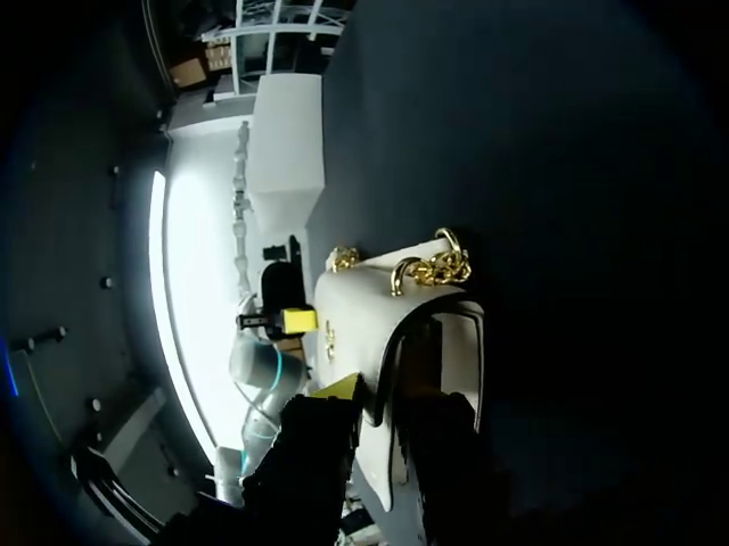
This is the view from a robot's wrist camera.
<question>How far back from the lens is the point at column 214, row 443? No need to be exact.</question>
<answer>roughly 230 cm</answer>
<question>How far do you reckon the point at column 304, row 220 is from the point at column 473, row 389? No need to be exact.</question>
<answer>roughly 62 cm</answer>
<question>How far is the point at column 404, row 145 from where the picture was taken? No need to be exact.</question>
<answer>roughly 15 cm</answer>
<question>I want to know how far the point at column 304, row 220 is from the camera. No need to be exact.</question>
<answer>roughly 63 cm</answer>
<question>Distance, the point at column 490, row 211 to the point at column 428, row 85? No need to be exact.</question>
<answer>roughly 10 cm</answer>
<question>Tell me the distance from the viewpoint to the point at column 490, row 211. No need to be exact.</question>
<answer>roughly 10 cm</answer>
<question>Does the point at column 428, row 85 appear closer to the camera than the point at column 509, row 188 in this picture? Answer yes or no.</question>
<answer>no</answer>
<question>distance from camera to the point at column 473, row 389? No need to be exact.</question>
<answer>roughly 10 cm</answer>
